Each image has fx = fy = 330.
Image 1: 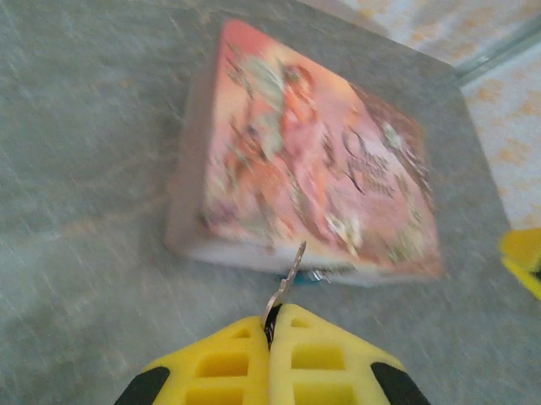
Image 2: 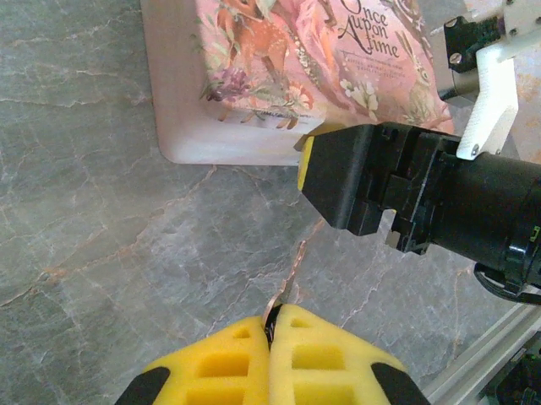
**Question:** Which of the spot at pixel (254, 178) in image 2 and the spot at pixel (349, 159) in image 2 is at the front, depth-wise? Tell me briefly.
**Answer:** It looks like the spot at pixel (349, 159) in image 2 is nearer.

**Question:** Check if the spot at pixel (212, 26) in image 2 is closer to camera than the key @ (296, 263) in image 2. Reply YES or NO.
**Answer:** YES

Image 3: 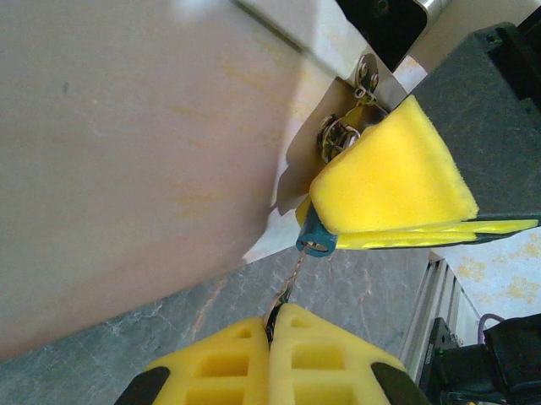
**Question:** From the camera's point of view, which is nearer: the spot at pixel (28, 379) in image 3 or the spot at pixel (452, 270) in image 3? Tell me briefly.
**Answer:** Should be the spot at pixel (28, 379) in image 3.

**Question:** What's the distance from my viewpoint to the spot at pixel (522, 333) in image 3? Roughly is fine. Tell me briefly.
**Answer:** About 15 inches.

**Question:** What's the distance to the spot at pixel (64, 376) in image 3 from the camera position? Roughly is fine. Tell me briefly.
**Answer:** It's roughly 6 inches from the lens.

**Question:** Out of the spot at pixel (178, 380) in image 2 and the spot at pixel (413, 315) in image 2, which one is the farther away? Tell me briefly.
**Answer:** I'd go with the spot at pixel (413, 315) in image 2.

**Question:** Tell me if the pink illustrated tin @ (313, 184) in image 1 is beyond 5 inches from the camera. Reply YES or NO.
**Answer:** YES

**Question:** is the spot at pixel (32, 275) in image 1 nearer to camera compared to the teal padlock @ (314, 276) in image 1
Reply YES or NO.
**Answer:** YES

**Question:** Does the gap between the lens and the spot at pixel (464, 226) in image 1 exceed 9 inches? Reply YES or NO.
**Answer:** YES

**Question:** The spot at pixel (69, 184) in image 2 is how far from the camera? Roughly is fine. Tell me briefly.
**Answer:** Somewhere near 7 inches.

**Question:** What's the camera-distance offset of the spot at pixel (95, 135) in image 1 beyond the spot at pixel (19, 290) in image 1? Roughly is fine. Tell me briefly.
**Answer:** About 2 inches.

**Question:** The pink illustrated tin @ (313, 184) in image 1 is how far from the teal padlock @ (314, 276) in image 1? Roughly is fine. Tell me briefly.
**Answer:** About 3 inches apart.

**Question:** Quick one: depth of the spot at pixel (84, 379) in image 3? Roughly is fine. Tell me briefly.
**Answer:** Approximately 6 inches.

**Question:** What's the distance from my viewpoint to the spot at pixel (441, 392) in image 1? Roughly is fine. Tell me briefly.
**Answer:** Depth: 15 inches.

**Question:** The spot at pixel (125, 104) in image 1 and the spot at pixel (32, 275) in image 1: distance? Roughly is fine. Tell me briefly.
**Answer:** They're about 6 inches apart.

